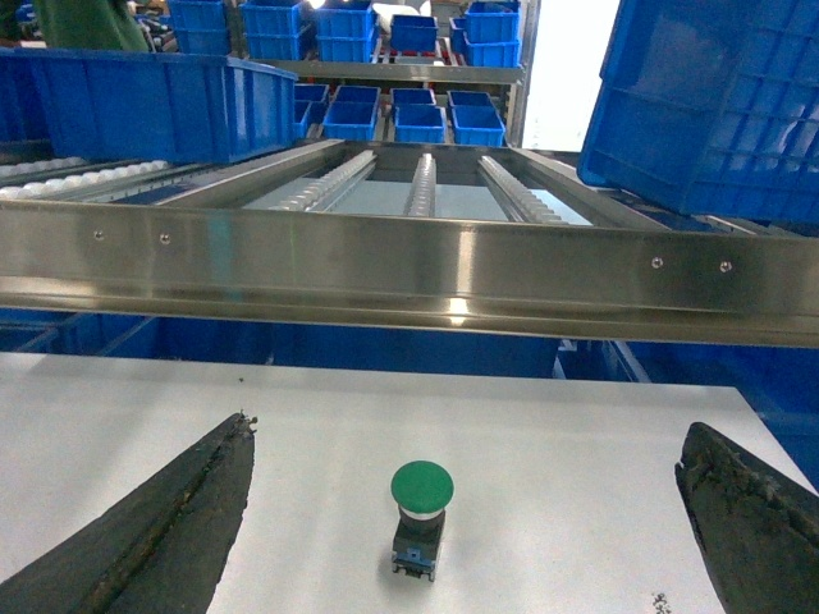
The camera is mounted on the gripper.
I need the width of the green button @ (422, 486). 0.038 metres wide.
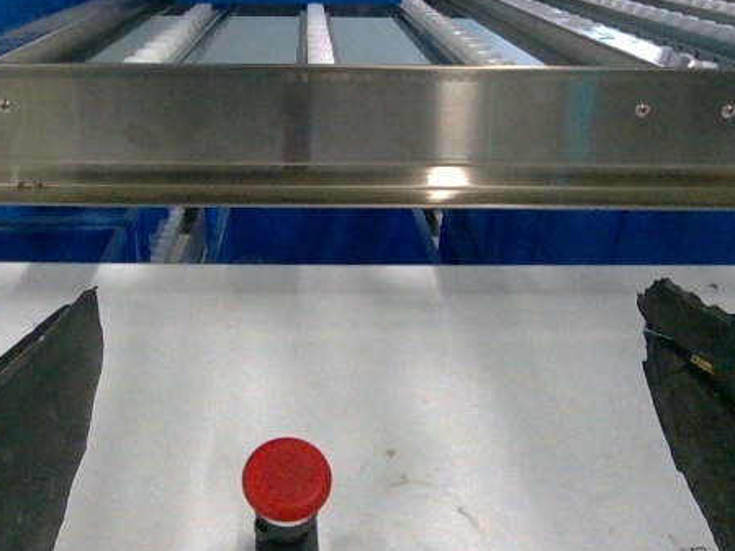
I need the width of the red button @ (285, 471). 0.037 metres wide.
